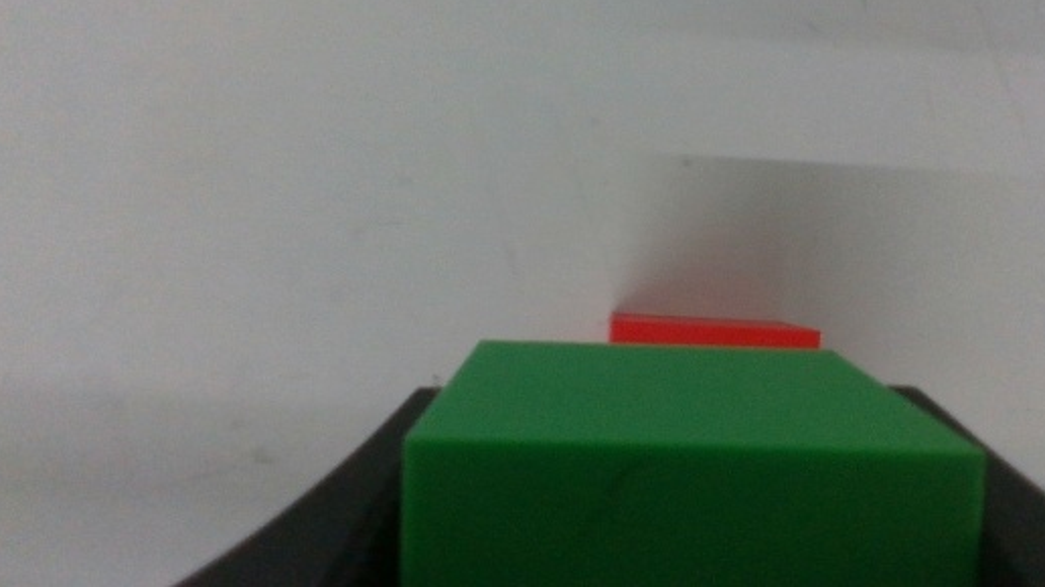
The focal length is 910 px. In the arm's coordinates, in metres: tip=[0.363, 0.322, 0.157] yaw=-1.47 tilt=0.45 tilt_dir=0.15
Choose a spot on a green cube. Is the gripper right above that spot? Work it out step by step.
Green cube: at (634, 466)
Going straight down, the gripper lands at: (656, 464)
Gap right in the picture ≈ -0.003 m
Gap up in the picture ≈ 0.005 m
Picture right, in the arm's axes = (cos(yaw), sin(yaw)) = (cos(-1.47), sin(-1.47)) = (0.101, -0.995)
Picture up, in the arm's axes = (-sin(yaw), cos(yaw)) = (0.995, 0.101)
Move = gap right × picture right + gap up × picture up = -0.003 × (0.101, -0.995) + 0.005 × (0.995, 0.101) = (0.005, 0.003) m
Target = tip + move = (0.363, 0.322) + (0.005, 0.003) = (0.368, 0.325) m
Distance to move = √(0.005² + 0.003²) = 0.006 m
Lined up (within 0.02 m)? 0.006 < 0.02, so yes
